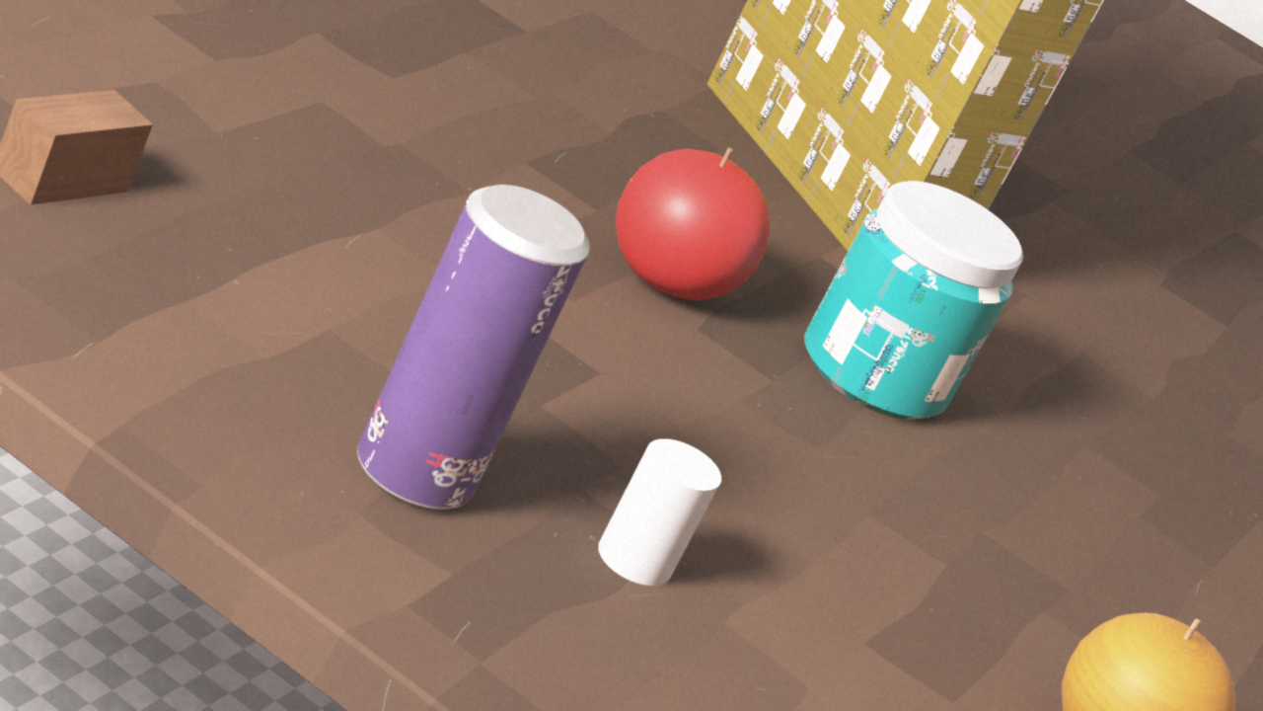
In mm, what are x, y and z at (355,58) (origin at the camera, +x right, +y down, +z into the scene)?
(-148, -159, 1494)

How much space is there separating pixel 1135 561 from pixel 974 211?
0.19 meters

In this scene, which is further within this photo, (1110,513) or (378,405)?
(1110,513)

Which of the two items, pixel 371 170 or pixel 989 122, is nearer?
pixel 371 170

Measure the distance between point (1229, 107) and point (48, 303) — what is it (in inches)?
43.75

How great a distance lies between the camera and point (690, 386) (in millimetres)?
1344

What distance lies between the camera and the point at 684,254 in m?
1.37

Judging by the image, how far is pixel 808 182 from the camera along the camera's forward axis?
1.58 metres

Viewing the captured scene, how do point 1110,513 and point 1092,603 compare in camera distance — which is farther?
point 1110,513

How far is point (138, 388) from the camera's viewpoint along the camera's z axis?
114.8 cm

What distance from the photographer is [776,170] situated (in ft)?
5.25

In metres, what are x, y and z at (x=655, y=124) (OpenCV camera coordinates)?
(0.014, -0.131, 1.585)

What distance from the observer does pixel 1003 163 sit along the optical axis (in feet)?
4.98

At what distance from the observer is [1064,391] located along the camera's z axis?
151.4 cm

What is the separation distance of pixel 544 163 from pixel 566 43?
166 millimetres

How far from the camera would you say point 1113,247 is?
5.630 ft

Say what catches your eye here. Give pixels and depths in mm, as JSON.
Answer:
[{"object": "cylinder", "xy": [659, 512], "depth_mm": 1164}, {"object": "block", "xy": [72, 146], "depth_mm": 1229}]

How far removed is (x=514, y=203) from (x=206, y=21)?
0.40 meters
